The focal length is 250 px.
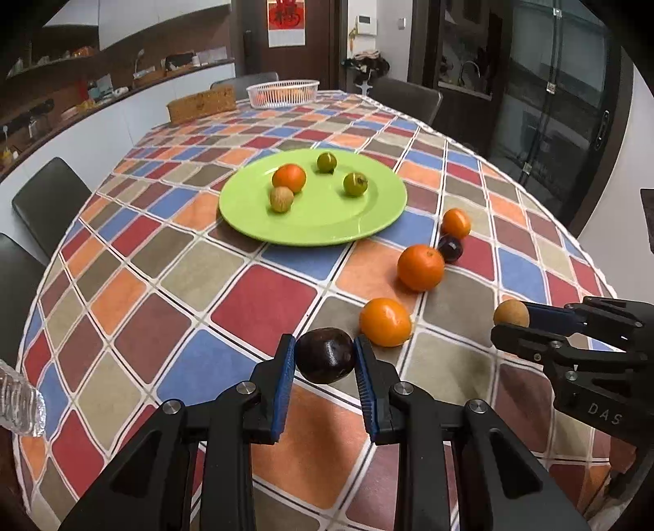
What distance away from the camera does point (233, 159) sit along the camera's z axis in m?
0.392

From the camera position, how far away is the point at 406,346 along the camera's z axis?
174 millimetres

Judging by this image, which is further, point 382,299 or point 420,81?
point 420,81

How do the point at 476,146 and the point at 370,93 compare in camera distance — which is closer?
the point at 370,93

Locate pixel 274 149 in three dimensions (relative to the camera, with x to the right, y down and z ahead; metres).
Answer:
(-0.092, -0.236, 0.413)

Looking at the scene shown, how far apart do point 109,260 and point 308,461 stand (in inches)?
12.60

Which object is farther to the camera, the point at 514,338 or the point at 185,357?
the point at 185,357

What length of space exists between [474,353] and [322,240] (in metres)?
0.159

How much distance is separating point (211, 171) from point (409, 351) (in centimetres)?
39.2

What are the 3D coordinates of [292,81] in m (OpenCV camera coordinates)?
(-0.130, -0.785, 0.775)

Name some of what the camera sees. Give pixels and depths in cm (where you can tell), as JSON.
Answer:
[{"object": "green plate", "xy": [368, 221], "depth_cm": 24.3}, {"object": "plastic bottle", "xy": [21, 404]}, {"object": "dark purple fruit", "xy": [325, 355], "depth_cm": 10.4}, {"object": "white basket", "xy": [283, 93], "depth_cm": 66.9}, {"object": "brown woven box", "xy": [201, 106], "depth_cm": 67.5}]

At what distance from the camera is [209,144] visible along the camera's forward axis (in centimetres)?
46.4

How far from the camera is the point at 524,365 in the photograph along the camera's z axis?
0.155m

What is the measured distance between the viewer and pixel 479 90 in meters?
1.917

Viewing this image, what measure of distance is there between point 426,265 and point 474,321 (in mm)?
67

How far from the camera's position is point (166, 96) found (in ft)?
3.942

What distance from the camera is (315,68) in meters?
1.769

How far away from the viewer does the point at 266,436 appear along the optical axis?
6.4 centimetres
